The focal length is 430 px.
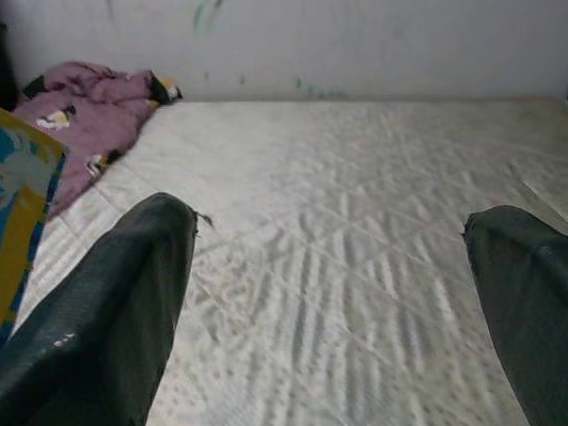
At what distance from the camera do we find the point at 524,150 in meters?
1.026

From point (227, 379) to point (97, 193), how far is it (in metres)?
0.585

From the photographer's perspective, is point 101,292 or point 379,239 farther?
point 379,239

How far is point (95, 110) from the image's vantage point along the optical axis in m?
1.269

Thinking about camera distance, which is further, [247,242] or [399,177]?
[399,177]

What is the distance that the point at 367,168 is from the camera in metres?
0.975

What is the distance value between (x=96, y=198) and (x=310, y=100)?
78.0cm

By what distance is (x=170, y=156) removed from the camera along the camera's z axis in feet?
3.536

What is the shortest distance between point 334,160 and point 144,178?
0.437 meters

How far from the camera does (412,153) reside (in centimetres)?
103.5

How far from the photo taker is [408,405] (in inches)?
18.76

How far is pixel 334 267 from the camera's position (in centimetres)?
68.3

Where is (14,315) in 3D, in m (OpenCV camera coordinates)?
(-0.154, 0.058, 0.253)

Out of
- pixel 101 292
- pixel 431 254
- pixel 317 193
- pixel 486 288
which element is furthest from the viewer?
pixel 317 193

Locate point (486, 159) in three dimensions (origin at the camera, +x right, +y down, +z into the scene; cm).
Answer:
(47.4, -12.5, 99.1)

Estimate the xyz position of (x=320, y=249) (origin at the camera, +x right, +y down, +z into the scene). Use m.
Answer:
(0.062, 0.061, 0.722)

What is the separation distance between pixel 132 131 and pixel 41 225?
3.171ft

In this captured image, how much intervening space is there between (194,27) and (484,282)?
1433mm

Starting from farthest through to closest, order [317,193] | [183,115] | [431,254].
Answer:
1. [183,115]
2. [317,193]
3. [431,254]

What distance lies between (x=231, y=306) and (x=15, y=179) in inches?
15.75

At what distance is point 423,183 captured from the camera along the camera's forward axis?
35.72 inches

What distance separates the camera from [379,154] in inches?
40.75

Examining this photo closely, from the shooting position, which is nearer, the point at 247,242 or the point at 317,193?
the point at 247,242
